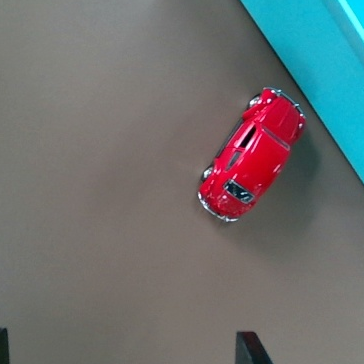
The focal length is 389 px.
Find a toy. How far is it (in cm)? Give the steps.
Position in the image: (252, 154)
Edge pixels: (214, 214), (289, 98)
Span in pixels = √((289 − 214)² + (214 − 98)²) = 138 px
Physical span ≈ 9.3 cm
Distance from the camera = focal length × physical span ÷ span in pixels = 389 × 9.3 ÷ 138 = 26.2 cm
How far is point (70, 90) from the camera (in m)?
0.256
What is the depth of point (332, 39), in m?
0.205
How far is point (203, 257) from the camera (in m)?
0.281
